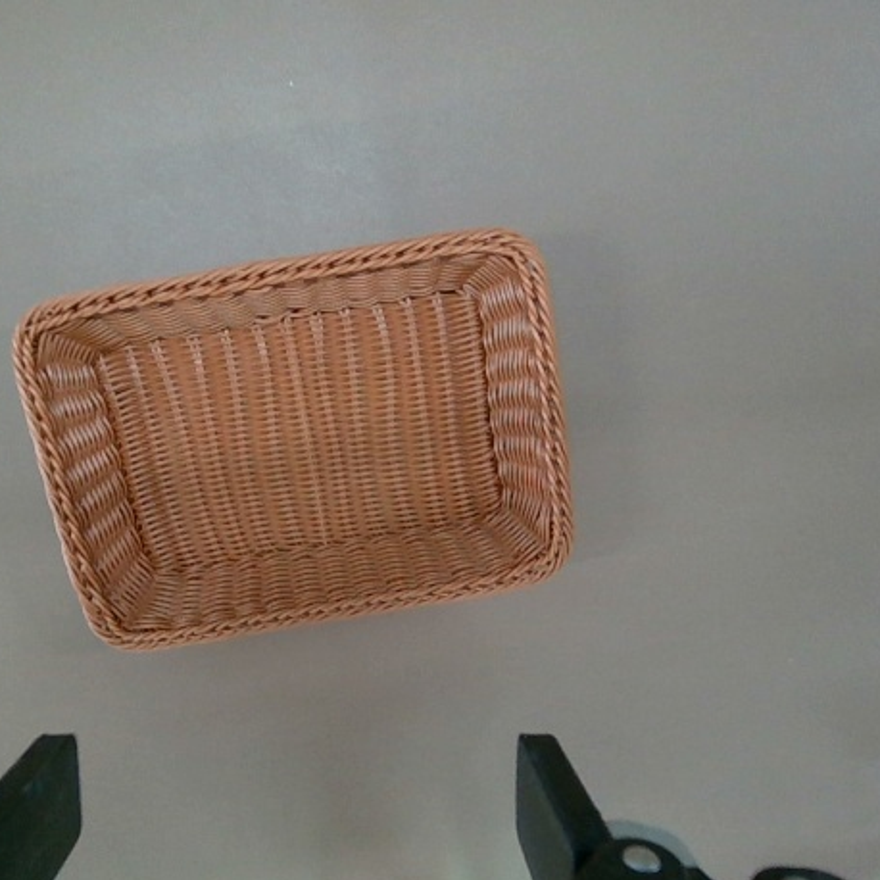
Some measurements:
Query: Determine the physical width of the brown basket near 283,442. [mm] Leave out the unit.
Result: 240
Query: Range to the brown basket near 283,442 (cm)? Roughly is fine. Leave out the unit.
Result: 55
